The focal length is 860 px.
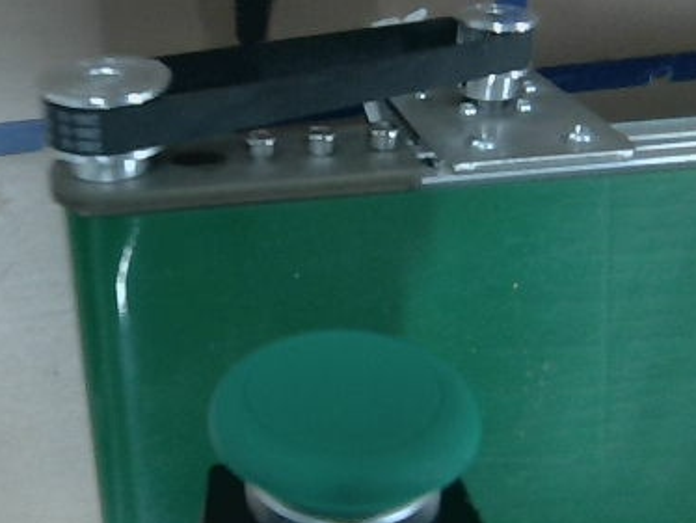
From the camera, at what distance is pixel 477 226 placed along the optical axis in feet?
0.682

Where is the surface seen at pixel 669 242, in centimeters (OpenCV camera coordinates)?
(8.0, -0.5, 22.6)

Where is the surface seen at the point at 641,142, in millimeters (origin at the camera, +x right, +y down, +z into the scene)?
(72, -30, 221)

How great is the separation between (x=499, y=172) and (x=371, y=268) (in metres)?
0.037

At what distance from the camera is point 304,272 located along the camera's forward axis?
0.660 ft

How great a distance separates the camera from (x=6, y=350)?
0.277m

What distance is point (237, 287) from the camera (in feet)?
0.651

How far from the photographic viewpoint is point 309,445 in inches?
5.43

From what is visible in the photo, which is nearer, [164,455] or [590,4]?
[164,455]

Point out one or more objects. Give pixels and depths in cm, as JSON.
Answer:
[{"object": "green-capped black push-button", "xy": [345, 425], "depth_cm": 14.2}]

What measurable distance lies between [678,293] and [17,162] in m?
0.186

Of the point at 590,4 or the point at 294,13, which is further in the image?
the point at 590,4

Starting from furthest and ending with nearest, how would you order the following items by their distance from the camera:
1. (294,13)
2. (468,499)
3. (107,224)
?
1. (294,13)
2. (107,224)
3. (468,499)

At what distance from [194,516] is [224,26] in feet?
0.441

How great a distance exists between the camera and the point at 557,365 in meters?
0.237

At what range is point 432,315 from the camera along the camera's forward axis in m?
0.218

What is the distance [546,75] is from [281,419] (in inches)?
6.86

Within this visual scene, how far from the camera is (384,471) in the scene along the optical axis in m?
0.135
